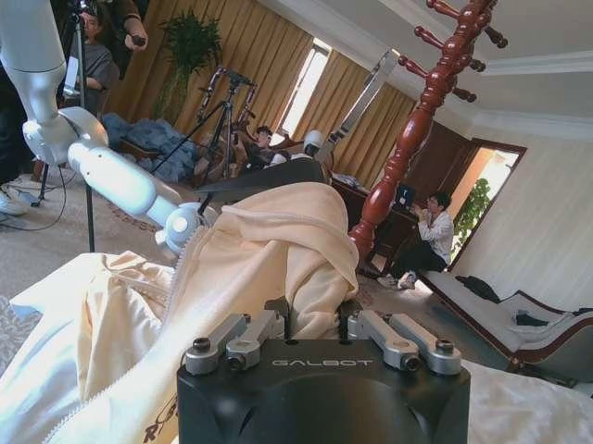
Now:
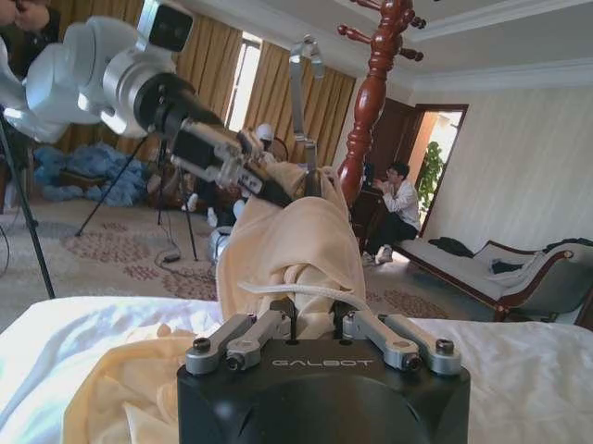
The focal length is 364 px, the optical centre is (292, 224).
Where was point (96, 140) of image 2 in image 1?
[158, 115]
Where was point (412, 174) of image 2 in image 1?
[453, 207]
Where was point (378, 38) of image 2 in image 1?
[434, 75]
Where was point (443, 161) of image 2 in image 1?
[489, 200]
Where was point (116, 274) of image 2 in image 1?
[150, 242]
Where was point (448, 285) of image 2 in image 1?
[467, 325]
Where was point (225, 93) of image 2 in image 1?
[286, 92]
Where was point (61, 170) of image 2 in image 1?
[121, 138]
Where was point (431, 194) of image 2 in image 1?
[469, 231]
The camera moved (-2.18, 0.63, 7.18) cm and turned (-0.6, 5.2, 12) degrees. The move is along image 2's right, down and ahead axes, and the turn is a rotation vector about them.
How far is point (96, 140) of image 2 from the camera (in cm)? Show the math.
Same point in image 1: (158, 115)
Lens distortion: small
With the camera's turn undone = (158, 115) rotated by (0.6, -5.2, -12) degrees = (97, 141)
Parallax in x = 97 − 96 = 1 px, too small to triangulate
Depth ≈ 408.2 cm
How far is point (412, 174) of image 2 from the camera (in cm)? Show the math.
Same point in image 1: (453, 207)
Lens distortion: small
With the camera's turn undone = (453, 207) rotated by (0.6, -5.2, -12) degrees = (408, 175)
Parallax in x = 408 − 412 = -4 px, too small to triangulate
Depth ≈ 541.3 cm
